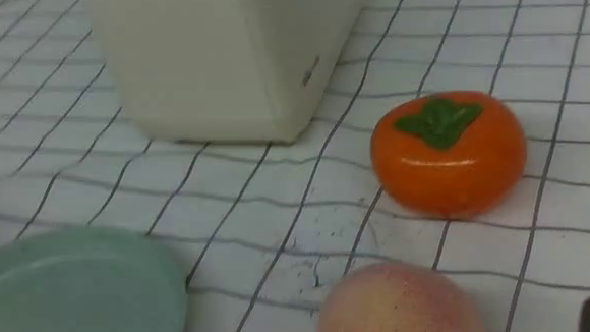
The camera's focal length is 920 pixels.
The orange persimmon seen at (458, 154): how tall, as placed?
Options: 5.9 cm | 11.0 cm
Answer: 5.9 cm
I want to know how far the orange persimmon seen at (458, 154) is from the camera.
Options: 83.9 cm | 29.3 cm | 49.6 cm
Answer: 49.6 cm
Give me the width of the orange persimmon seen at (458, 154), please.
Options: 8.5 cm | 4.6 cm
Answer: 8.5 cm
